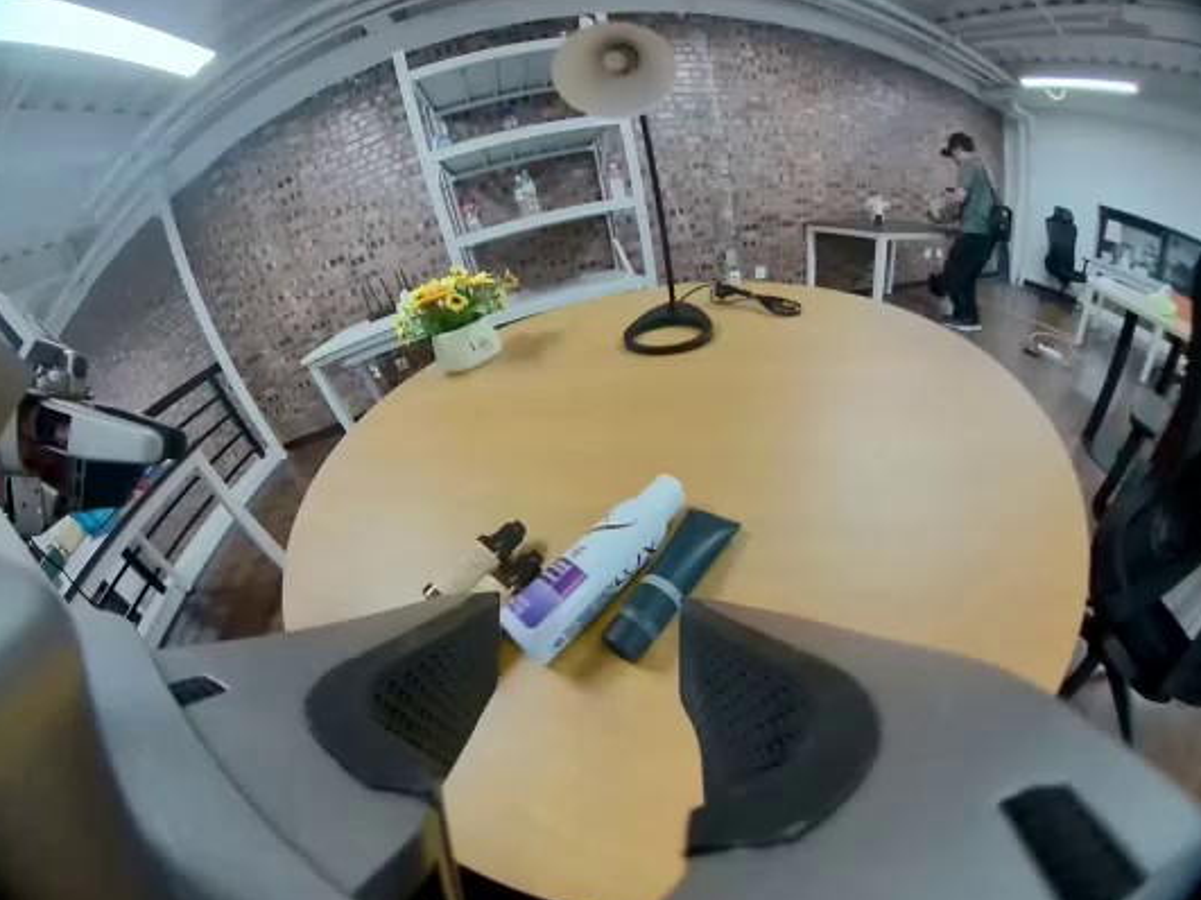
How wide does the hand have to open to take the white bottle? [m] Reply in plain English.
Around 0.038 meters across.

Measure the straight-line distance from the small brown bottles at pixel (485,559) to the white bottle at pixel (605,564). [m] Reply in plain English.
My estimate is 0.085 meters.

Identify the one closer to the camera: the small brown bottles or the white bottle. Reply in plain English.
I'd say the white bottle.

